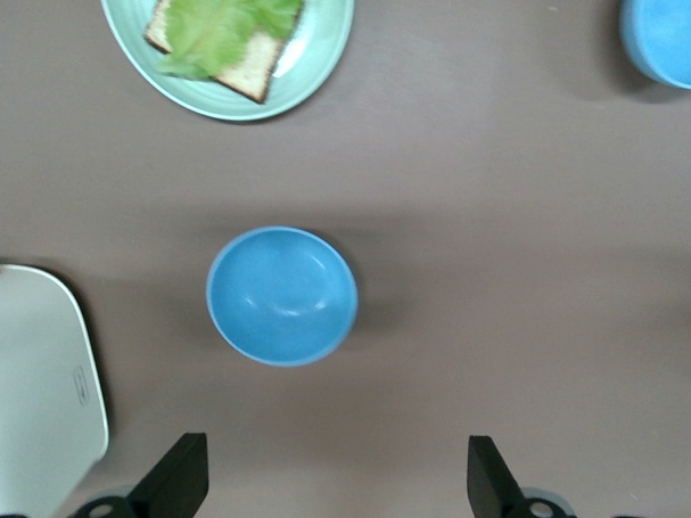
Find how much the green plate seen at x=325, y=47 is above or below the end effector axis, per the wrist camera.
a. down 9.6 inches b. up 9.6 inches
b
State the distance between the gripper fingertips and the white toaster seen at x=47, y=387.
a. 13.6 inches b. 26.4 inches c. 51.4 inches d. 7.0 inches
a
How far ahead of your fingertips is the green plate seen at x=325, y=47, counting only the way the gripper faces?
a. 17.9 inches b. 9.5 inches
b
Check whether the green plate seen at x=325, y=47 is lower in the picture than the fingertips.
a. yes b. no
b
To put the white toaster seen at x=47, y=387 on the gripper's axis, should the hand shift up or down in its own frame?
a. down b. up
a
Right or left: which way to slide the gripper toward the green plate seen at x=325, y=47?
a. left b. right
a
